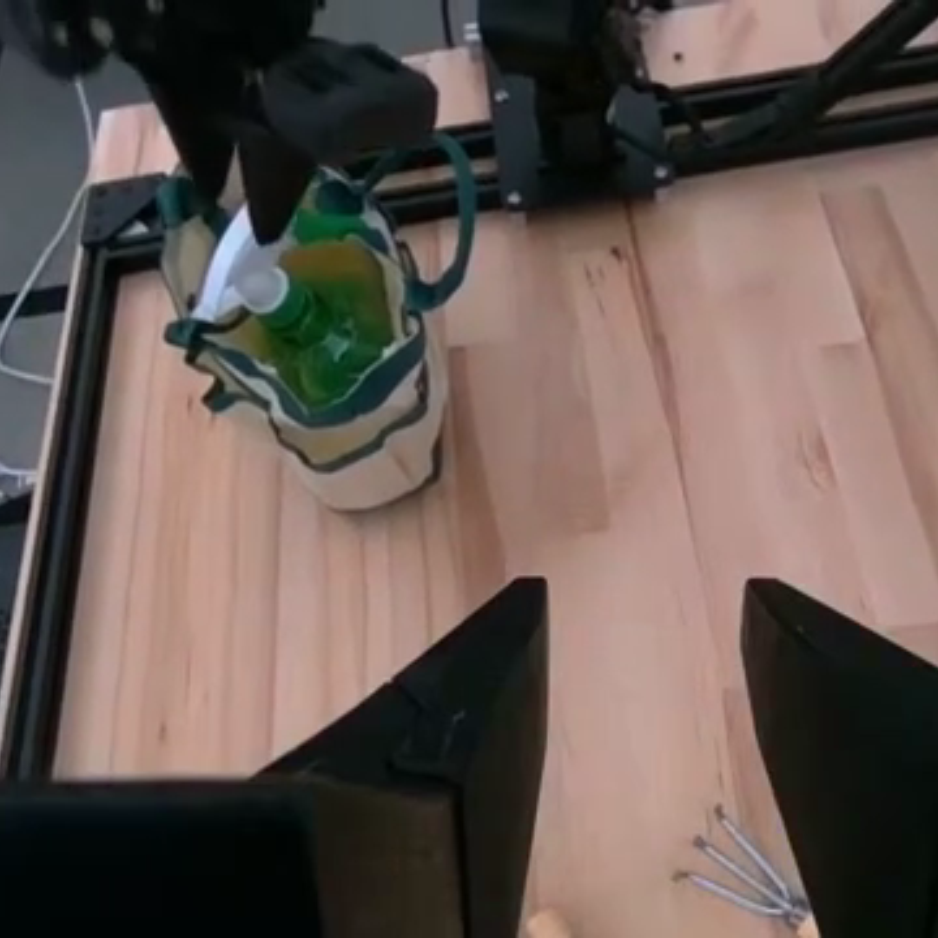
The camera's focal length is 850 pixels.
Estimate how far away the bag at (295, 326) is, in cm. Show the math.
True size ≈ 12.3 cm
Opposite edges: (165, 332), (422, 322)
Apparent size = √((422 - 165)² + (332 - 322)²) = 257 px
Depth = focal length × true size / apparent size = 850 × 12.3 / 257 = 40.7 cm
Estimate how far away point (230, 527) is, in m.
0.540
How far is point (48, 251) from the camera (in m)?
1.821
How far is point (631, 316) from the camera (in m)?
0.579
